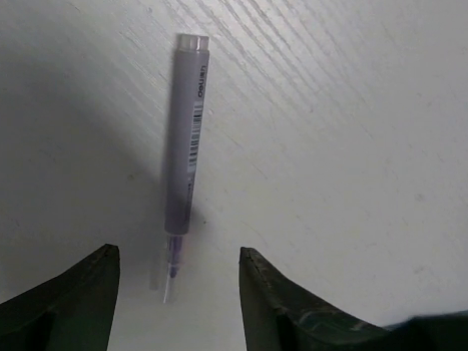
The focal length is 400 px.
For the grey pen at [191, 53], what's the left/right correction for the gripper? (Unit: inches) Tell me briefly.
0.2 inches to the right, roughly.
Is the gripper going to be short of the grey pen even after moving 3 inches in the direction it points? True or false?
false
